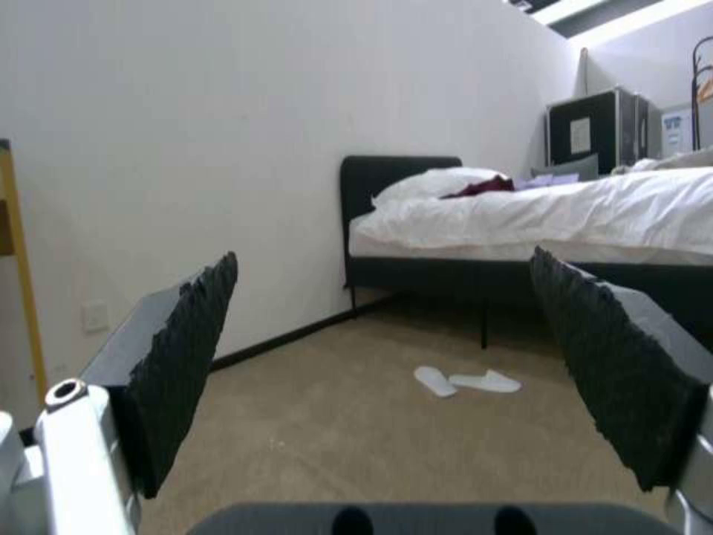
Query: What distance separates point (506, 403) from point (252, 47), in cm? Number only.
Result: 184.1
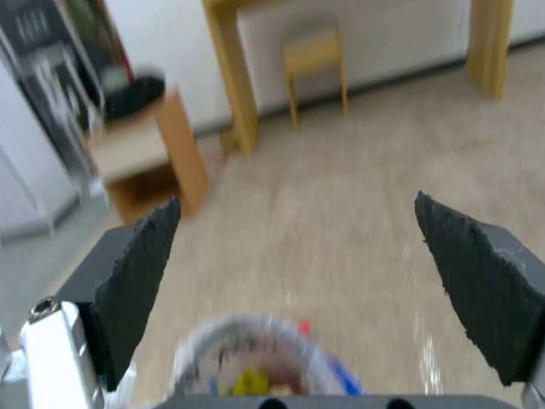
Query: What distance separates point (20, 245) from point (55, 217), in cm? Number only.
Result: 27.1
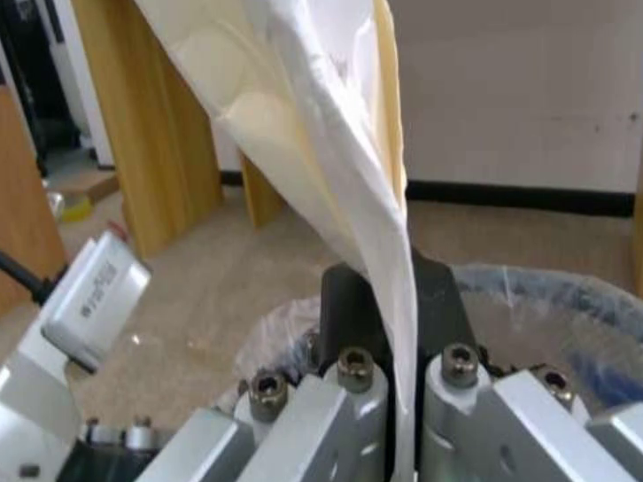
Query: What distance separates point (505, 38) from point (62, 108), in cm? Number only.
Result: 255.9
